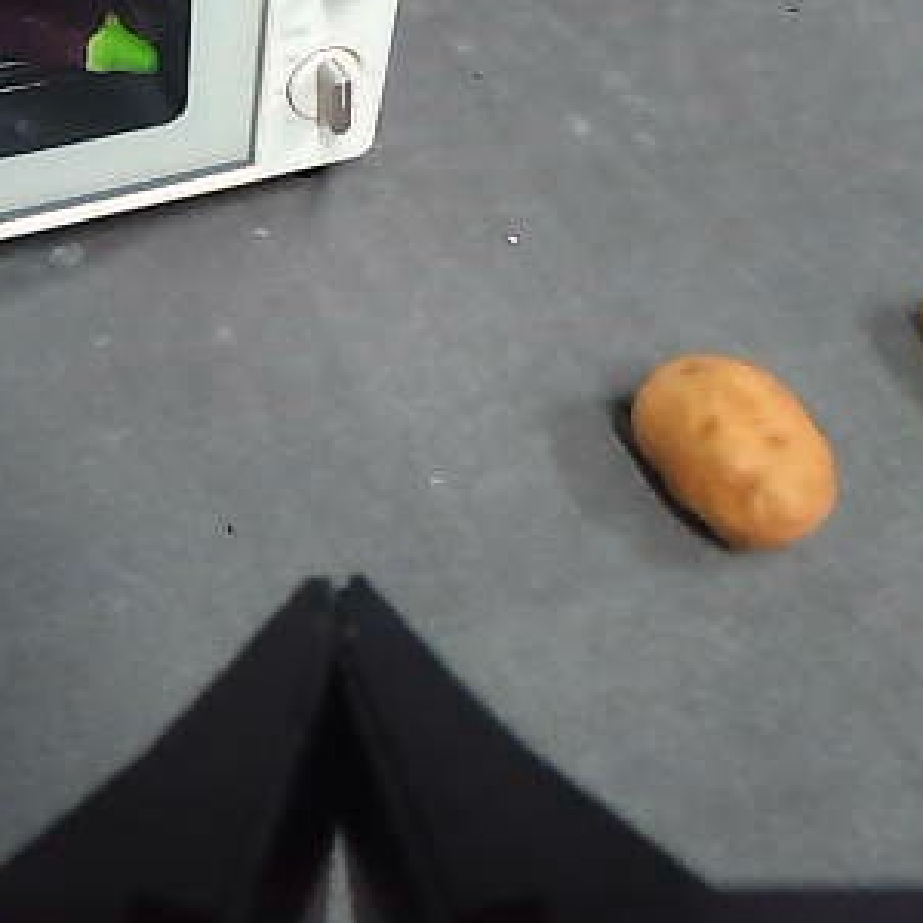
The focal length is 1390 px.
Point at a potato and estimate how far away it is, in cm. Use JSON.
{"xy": [736, 450], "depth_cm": 55.0}
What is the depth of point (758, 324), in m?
0.674
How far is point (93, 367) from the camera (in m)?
0.608
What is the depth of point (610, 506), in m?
0.590
